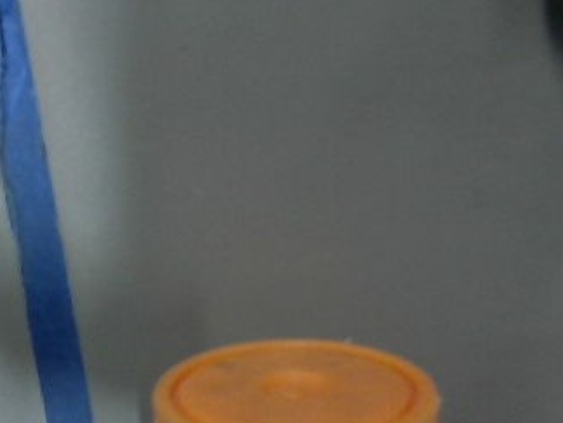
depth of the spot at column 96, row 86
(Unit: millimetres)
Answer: 177
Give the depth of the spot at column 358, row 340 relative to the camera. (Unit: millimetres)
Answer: 194
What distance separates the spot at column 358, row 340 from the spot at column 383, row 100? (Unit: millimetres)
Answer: 57
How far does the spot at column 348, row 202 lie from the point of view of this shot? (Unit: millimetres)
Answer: 187
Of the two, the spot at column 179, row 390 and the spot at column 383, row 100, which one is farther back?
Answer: spot at column 383, row 100
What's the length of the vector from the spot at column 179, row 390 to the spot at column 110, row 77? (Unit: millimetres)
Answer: 75
